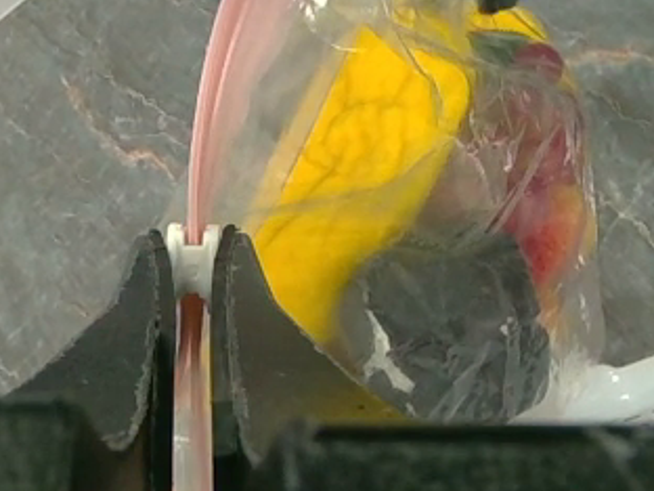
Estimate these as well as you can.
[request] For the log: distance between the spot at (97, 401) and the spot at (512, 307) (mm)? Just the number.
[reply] 166
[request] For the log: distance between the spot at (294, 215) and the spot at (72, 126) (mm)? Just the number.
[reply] 373
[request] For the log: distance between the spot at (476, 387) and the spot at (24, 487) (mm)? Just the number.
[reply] 200
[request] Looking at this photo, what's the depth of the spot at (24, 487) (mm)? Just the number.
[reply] 32
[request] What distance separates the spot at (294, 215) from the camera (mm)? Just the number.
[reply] 224
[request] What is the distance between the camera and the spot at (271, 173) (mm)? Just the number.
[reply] 165
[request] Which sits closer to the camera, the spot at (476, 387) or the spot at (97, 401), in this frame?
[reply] spot at (97, 401)
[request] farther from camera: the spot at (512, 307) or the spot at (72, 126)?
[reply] spot at (72, 126)
